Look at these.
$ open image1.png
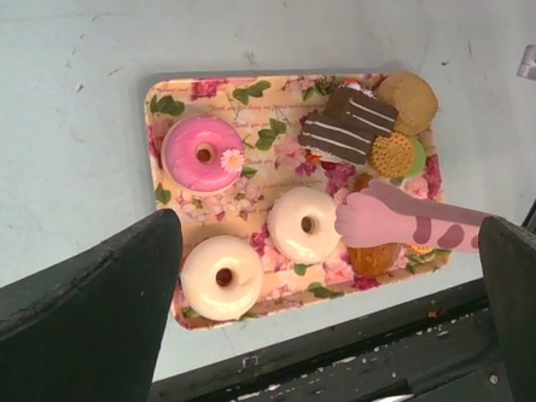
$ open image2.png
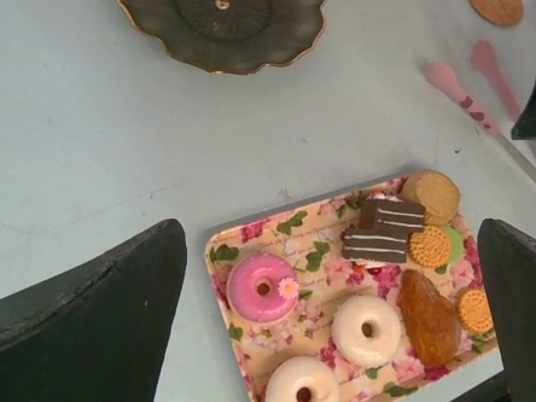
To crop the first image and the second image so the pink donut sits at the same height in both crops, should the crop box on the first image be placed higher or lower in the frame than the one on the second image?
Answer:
higher
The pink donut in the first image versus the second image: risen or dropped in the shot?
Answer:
risen
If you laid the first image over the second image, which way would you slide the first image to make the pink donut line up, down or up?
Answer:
down
